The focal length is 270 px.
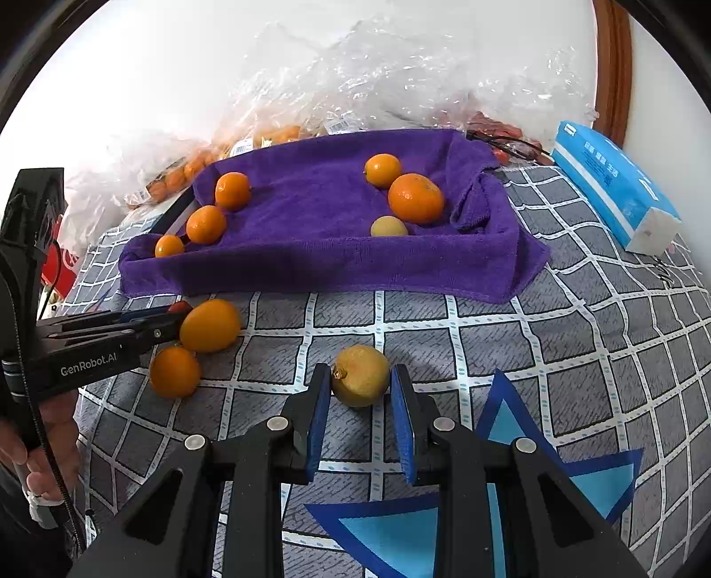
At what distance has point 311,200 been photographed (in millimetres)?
245

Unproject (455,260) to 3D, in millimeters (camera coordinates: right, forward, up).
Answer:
(52, 143, 23)

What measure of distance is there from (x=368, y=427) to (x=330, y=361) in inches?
1.65

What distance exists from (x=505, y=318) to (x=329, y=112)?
32.2cm

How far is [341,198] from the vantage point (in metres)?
0.238

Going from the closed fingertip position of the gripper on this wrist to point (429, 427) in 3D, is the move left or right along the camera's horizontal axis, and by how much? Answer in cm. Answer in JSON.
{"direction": "right", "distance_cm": 2.0}

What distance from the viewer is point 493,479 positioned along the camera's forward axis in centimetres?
6.2

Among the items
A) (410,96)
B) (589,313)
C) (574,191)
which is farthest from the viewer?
(410,96)

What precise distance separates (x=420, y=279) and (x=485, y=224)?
0.223 feet

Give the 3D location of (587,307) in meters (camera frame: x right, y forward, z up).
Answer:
(0.140, 0.126, -0.003)

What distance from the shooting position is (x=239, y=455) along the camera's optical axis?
6.1cm

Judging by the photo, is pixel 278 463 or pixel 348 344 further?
pixel 348 344

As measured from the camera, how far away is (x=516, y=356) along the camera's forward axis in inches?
4.89

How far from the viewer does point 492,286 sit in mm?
145

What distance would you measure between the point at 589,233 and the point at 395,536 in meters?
0.244

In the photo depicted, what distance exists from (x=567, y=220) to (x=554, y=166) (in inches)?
4.12

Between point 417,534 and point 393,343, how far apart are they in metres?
0.097

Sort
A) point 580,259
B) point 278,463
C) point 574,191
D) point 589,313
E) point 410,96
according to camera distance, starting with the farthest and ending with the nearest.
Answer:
point 410,96, point 574,191, point 580,259, point 589,313, point 278,463

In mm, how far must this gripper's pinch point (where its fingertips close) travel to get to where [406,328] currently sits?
39

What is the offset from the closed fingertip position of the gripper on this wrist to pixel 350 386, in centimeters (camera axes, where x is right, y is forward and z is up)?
(-0.5, -1.8, 0.2)

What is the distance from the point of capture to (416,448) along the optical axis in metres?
0.070

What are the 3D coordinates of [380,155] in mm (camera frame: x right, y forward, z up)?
(18, 222, 133)

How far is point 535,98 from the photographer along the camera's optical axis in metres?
0.248

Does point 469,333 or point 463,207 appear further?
point 463,207

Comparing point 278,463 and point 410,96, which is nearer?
point 278,463

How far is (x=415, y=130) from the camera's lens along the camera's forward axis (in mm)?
259

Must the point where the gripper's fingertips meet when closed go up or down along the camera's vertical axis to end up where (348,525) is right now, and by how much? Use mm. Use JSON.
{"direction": "down", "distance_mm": 56}
